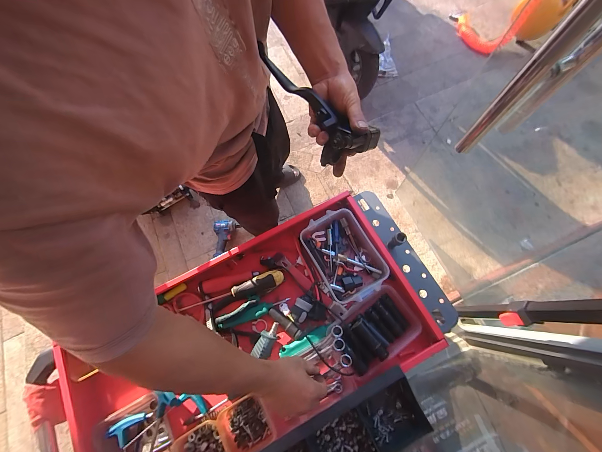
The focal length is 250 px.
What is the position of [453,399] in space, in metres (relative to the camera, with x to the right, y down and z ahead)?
(0.621, 0.707, 1.030)

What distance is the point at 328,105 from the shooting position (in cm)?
37.8

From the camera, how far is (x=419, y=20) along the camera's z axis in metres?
1.586

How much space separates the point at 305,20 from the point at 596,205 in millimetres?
1660

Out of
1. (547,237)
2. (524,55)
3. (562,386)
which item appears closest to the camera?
(562,386)

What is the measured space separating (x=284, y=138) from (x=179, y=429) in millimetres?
763

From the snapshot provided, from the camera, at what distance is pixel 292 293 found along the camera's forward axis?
0.533m

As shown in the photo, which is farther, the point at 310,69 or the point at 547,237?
the point at 547,237

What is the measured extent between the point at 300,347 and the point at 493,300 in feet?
3.069

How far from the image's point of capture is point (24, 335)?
1.092 m

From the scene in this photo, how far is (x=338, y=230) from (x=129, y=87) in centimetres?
46.0

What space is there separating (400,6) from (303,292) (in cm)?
198.4

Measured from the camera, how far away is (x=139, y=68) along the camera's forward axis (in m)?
0.175

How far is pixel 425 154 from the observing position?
52.68 inches

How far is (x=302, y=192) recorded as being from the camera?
4.314 feet

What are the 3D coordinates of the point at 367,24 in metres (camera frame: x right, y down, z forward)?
(0.307, -0.923, 1.162)

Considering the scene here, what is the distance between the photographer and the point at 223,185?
0.493 m

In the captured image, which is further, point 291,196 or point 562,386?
point 291,196

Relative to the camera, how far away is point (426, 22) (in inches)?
61.90

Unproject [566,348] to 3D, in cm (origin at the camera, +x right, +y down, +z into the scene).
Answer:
(59.3, 27.4, 56.5)

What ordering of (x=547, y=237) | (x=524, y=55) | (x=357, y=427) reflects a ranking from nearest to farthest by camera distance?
(x=357, y=427), (x=547, y=237), (x=524, y=55)

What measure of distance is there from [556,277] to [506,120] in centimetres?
87.4
